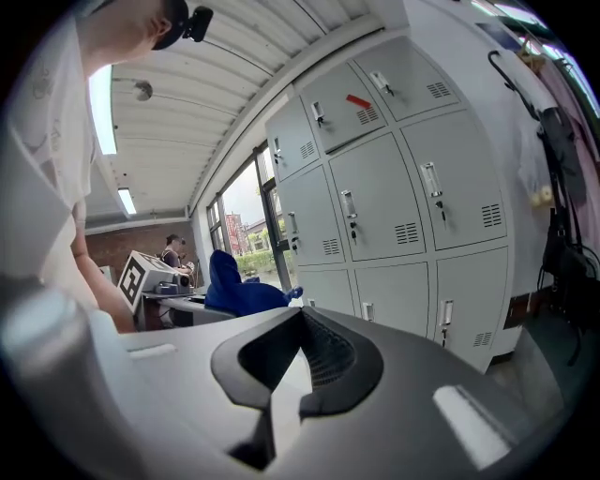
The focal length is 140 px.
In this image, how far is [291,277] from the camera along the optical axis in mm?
1912

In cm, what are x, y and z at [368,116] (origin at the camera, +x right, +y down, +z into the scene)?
(24.8, -44.9, 39.8)

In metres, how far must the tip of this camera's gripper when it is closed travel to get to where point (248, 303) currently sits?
0.070

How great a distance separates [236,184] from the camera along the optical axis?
8.200 ft

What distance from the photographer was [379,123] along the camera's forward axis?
0.385m

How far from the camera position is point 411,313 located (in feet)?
1.341

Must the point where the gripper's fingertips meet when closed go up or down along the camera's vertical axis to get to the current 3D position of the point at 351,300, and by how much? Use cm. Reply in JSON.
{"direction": "down", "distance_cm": 21.4}

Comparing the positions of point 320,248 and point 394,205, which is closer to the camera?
point 394,205

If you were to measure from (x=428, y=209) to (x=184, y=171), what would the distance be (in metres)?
3.414

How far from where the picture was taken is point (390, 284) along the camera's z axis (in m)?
0.454

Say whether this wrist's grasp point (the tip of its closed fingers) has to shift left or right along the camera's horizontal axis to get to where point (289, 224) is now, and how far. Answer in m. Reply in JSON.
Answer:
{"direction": "left", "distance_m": 0.056}

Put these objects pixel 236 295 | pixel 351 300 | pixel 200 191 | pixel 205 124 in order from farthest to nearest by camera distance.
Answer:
1. pixel 200 191
2. pixel 205 124
3. pixel 351 300
4. pixel 236 295

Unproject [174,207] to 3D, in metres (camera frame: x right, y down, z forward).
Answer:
(-3.495, -0.851, 3.101)

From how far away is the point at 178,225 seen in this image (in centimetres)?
325.8

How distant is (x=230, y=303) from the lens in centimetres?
14.1

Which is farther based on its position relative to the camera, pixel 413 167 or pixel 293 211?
pixel 293 211

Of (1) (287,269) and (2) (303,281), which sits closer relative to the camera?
(2) (303,281)

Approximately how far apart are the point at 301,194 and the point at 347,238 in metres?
0.294

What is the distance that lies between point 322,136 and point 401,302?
2.355 feet

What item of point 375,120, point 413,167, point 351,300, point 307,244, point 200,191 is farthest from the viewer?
point 200,191

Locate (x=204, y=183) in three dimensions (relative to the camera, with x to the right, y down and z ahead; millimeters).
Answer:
(-2047, -1170, 2554)

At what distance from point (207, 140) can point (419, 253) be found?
2.746 m

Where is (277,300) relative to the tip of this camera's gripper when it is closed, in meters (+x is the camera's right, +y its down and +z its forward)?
(-0.020, 0.019, 0.048)

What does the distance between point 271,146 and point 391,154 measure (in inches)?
24.93

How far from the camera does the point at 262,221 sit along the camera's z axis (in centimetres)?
214.9

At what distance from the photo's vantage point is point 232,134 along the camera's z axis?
1.580 metres

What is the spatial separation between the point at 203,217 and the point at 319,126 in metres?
3.884
